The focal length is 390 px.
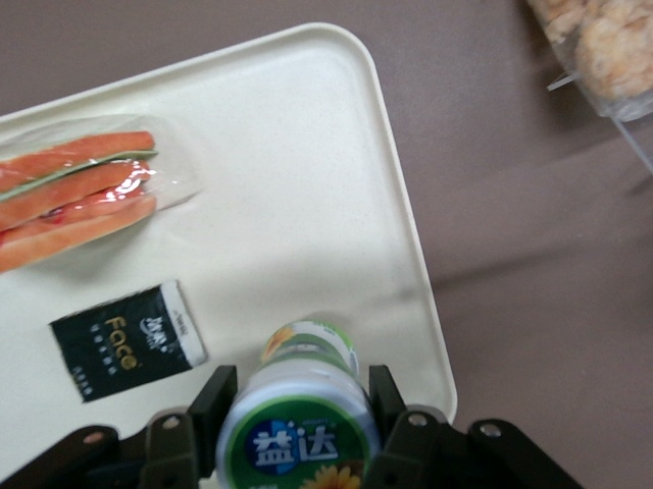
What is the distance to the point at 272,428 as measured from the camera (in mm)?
123

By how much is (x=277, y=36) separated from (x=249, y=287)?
15.3 centimetres

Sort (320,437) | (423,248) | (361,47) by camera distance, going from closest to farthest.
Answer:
(320,437) → (361,47) → (423,248)

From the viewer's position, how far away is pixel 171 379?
0.855ft

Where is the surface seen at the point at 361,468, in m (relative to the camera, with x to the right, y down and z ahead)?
(0.010, 0.071, 0.124)

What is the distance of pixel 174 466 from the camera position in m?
0.082

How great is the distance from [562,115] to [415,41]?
0.324 ft

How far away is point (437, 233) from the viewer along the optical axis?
24.6 centimetres

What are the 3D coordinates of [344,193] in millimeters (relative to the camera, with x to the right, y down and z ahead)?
(8, -32, 243)

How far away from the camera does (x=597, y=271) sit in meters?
0.245

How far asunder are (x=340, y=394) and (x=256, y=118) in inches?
6.95

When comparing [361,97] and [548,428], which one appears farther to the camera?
[548,428]

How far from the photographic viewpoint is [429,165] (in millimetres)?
241

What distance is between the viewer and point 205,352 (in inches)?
10.13

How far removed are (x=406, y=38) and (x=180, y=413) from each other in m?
0.228

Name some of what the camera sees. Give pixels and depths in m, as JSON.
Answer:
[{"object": "cream tray", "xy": [307, 204], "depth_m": 0.244}, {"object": "green gum", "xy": [301, 409], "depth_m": 0.123}]

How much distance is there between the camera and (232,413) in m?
0.124
